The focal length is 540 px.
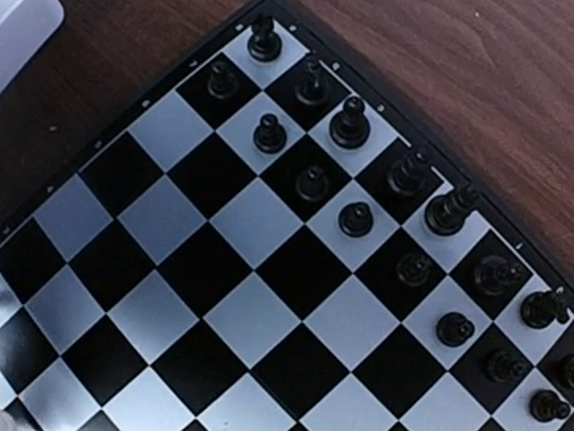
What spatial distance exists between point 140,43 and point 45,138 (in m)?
0.076

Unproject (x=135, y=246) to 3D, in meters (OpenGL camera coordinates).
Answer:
(-0.071, -0.015, -0.245)

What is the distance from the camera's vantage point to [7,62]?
26.9 centimetres

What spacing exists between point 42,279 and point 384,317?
16.3 cm

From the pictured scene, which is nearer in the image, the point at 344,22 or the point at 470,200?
the point at 470,200

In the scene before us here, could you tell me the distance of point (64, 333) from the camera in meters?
0.235

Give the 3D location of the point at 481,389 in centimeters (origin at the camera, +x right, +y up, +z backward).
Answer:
(8.9, -8.0, -22.9)

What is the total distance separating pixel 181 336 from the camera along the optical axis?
0.771ft

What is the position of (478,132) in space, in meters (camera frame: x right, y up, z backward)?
(0.103, 0.044, -0.274)

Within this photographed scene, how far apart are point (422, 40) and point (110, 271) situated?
207mm

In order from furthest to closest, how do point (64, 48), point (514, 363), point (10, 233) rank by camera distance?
point (64, 48), point (10, 233), point (514, 363)

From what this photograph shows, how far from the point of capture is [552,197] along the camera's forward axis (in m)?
0.266

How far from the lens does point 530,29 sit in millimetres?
290

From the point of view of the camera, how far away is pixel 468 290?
0.239m

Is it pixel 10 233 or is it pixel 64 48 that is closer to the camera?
pixel 10 233

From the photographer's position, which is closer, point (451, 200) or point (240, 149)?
point (451, 200)

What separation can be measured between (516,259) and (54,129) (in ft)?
0.819

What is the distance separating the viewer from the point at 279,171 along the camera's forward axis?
0.827 feet

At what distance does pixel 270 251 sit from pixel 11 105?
0.574 feet

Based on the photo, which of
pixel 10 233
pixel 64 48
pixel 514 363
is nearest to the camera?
pixel 514 363

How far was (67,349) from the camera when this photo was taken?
233 millimetres

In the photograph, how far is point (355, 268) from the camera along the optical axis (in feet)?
0.793

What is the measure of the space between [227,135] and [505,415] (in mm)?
188
